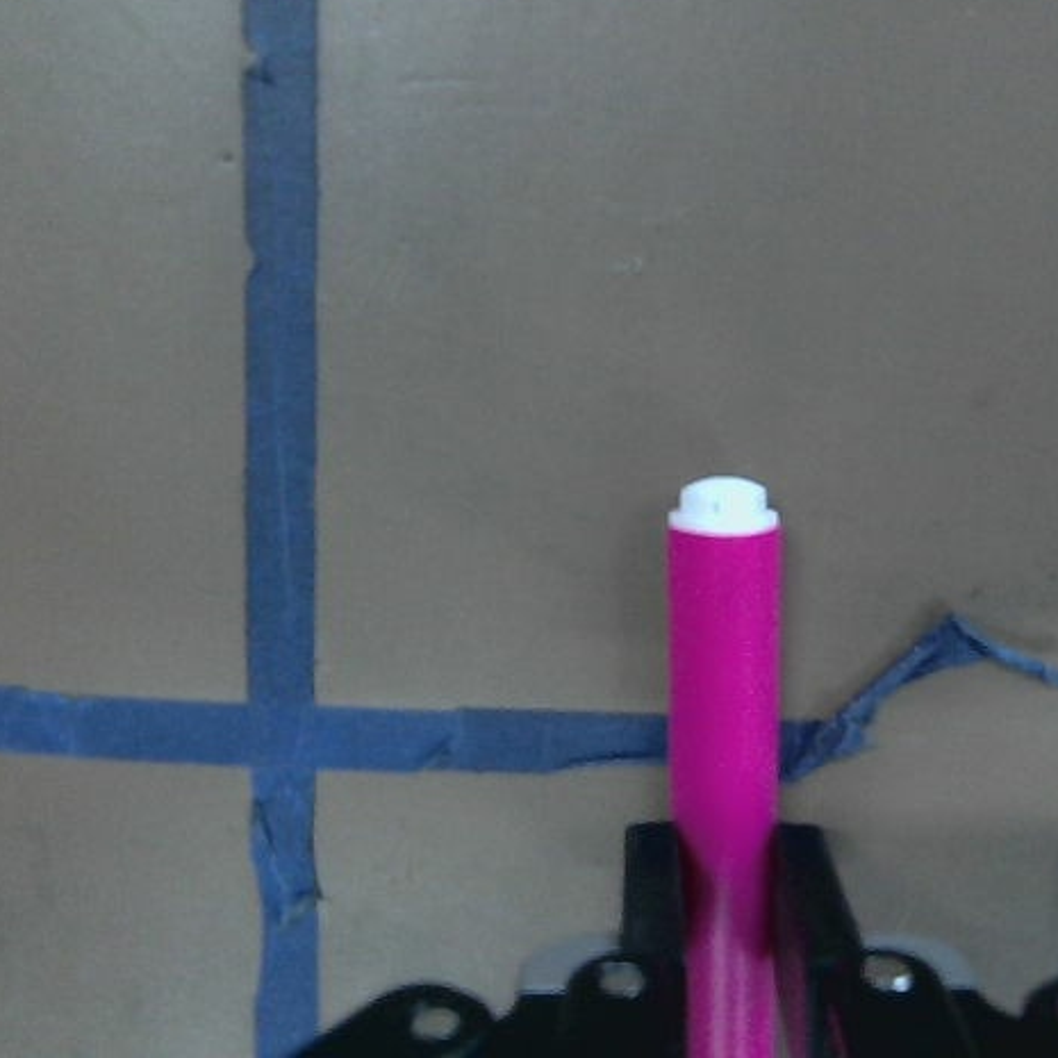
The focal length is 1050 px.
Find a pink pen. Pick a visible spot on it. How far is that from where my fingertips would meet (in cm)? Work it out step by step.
Where the fingertips would meet: at (725, 901), depth ≈ 16.0 cm
Pink pen: at (724, 535), depth ≈ 14.4 cm
Ahead = object depth − fingertip depth = 14.4 − 16.0 = -1.6 cm
Right of the fingertips ≈ -0.1 cm
Down from the fingertips ≈ -5.6 cm
Total distance = √(ahead² + right² + down²) = √((-1.6)² + (-0.1)² + (-5.6)²) = 5.8 cm
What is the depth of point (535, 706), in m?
0.158
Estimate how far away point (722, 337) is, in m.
0.150
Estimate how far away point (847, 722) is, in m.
0.157
